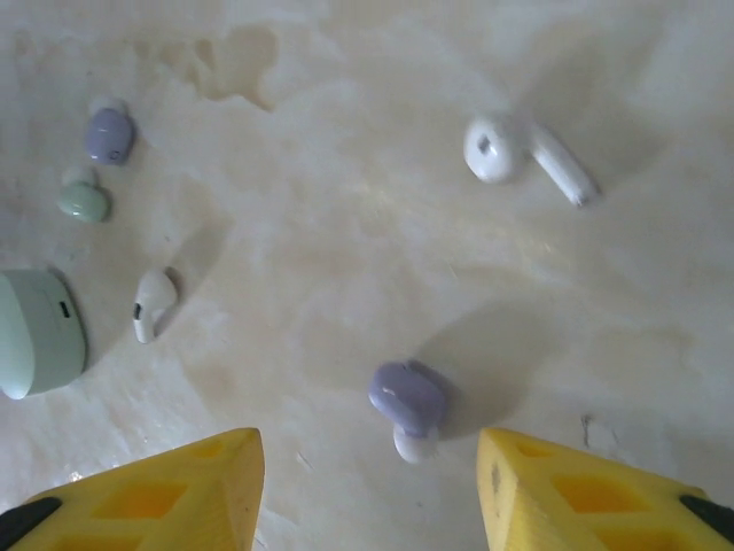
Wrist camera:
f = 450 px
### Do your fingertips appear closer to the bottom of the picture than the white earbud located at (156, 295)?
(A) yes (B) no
(A) yes

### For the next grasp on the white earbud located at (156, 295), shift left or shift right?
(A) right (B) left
(B) left

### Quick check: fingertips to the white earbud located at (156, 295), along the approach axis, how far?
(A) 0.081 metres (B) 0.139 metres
(A) 0.081 metres

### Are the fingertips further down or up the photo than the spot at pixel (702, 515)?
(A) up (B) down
(A) up

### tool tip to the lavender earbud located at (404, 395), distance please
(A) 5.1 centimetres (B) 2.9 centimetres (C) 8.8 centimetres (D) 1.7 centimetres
(B) 2.9 centimetres

